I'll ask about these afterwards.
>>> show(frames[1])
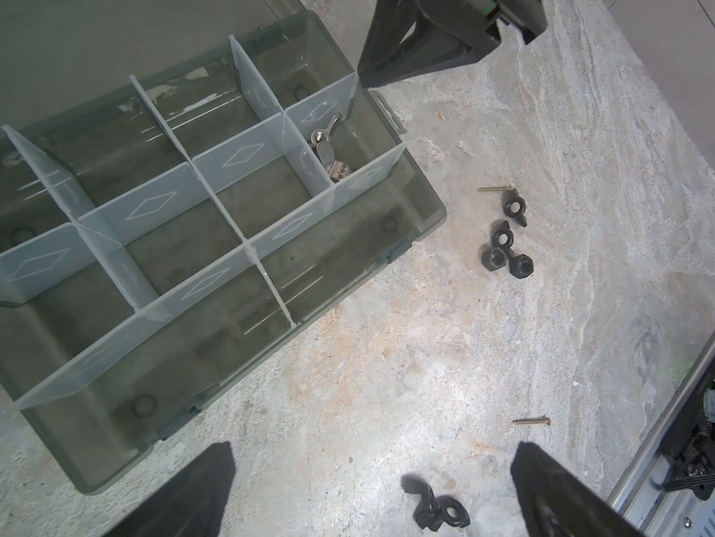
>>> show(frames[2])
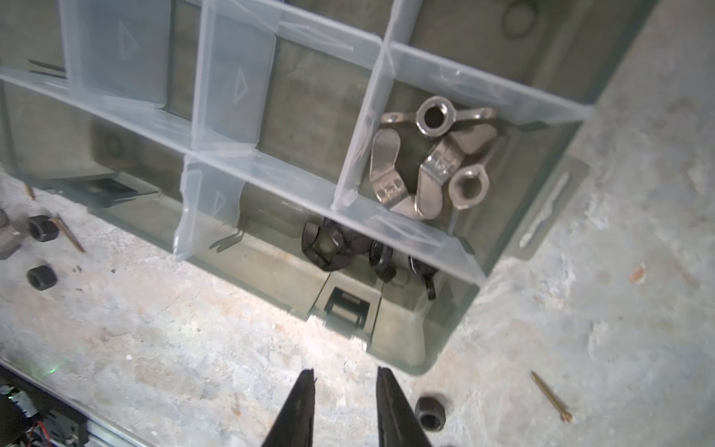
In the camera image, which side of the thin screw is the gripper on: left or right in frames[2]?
right
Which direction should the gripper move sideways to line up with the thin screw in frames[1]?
right
